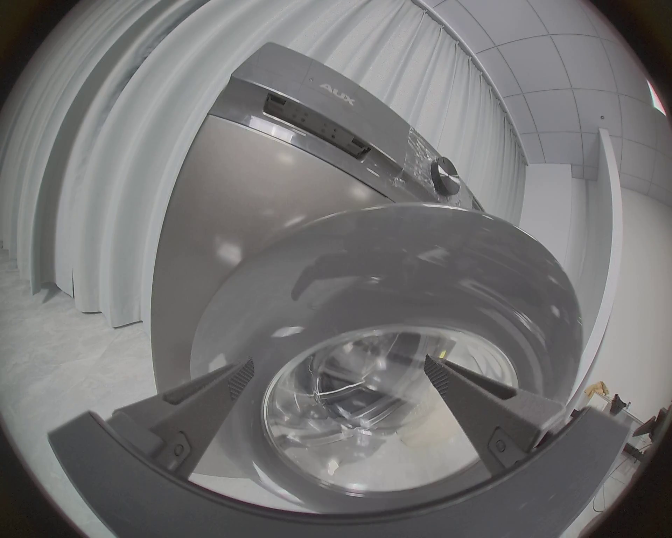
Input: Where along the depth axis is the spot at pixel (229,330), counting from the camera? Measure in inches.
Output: 5.9
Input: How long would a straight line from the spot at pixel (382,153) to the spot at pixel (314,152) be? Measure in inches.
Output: 3.1
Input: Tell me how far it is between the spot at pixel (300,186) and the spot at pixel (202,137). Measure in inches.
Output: 4.4
